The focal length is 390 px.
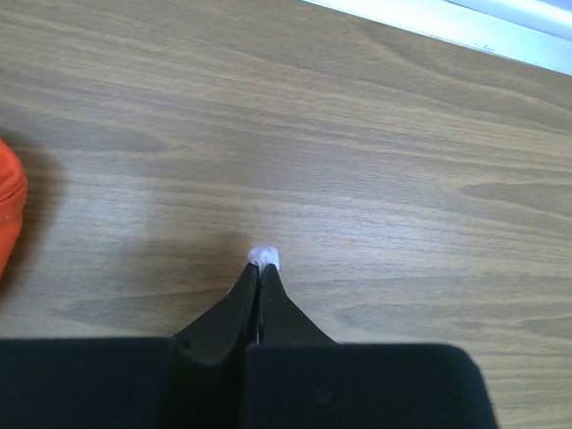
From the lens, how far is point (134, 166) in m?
0.157

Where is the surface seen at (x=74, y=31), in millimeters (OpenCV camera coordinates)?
(-82, -71, 148)

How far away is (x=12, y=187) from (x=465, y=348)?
22.0 cm

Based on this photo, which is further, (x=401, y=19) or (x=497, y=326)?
(x=497, y=326)

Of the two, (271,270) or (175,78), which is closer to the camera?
(271,270)

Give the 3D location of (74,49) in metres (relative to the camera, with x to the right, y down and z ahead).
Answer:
(-0.082, -0.064, 0.148)

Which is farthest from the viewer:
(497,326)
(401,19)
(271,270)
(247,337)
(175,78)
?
(497,326)

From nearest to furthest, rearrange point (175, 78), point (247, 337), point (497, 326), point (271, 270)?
point (247, 337) < point (271, 270) < point (175, 78) < point (497, 326)

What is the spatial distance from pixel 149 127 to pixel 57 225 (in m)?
0.054

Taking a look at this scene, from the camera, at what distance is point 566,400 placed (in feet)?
0.755

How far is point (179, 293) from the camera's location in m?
0.165

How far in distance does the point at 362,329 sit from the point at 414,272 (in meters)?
0.039

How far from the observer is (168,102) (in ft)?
0.521

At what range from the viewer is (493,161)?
20.4 centimetres

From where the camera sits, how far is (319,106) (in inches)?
6.94

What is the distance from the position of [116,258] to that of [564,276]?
24.1 cm

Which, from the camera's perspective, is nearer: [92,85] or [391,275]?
[92,85]

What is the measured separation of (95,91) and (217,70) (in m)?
0.049

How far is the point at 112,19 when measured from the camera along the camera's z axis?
0.495 feet

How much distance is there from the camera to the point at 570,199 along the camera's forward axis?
0.721ft

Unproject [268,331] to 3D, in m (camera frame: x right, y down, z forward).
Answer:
(-0.004, 0.025, 0.083)

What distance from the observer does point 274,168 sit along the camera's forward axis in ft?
0.567

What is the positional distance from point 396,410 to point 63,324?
16.1 centimetres
